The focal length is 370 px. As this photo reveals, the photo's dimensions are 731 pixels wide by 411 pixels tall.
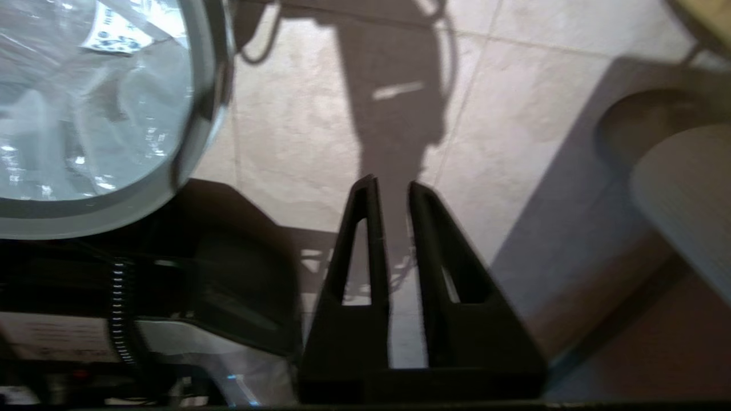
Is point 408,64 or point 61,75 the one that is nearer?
point 61,75

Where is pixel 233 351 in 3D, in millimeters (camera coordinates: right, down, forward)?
(-149, 161, 413)

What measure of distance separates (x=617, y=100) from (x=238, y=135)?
1.788 feet

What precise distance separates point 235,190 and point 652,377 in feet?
3.105

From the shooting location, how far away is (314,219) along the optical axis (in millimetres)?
632

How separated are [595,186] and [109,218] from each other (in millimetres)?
694

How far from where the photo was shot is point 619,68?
50.2 centimetres

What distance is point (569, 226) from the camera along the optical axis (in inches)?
27.52

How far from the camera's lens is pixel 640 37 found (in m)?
0.475

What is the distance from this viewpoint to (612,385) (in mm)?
891

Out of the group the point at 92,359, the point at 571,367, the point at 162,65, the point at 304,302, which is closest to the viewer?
the point at 162,65

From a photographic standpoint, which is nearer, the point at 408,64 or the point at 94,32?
the point at 94,32

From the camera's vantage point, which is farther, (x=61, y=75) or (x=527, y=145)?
(x=527, y=145)

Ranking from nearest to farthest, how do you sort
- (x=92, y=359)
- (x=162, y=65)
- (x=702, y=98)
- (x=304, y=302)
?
1. (x=162, y=65)
2. (x=92, y=359)
3. (x=702, y=98)
4. (x=304, y=302)

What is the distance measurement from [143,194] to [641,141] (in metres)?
0.562

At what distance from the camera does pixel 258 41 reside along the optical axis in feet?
1.430

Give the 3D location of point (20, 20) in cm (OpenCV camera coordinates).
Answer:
(-18.7, -10.0, 20.0)

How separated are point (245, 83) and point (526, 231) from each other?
1.794 feet

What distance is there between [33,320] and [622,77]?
744 mm

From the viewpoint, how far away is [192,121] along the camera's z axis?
207 mm

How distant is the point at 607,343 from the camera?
91.7 centimetres

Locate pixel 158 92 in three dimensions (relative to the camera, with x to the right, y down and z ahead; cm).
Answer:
(-11.4, -6.3, 20.2)

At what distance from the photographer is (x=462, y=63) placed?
1.549ft
